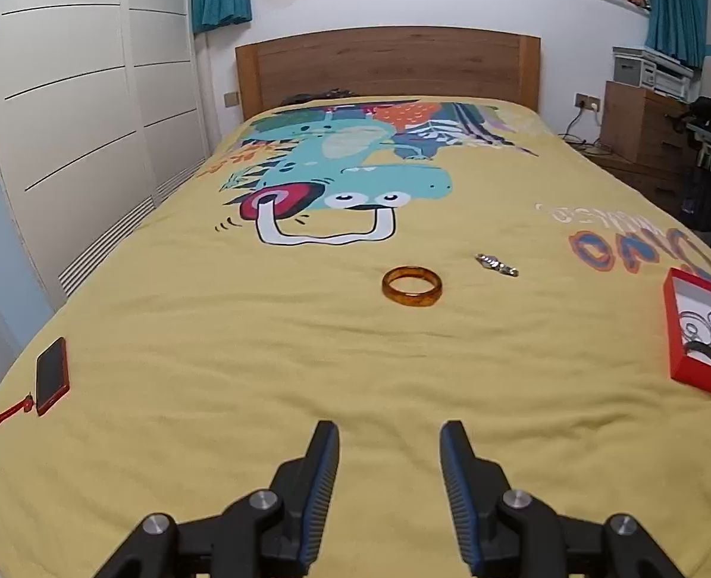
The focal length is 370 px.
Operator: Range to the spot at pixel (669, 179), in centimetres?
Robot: Maybe 136.5 cm.
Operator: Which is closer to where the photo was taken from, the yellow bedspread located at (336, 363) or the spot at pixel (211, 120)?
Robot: The yellow bedspread located at (336, 363) is in front.
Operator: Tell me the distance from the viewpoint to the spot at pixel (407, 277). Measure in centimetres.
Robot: The spot at pixel (407, 277) sits about 47.1 cm away.
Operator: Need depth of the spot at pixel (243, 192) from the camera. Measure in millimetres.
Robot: It's 849 mm away.
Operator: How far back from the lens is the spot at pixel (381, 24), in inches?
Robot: Somewhere near 59.3 in.
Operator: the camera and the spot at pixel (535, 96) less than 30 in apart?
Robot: Nope
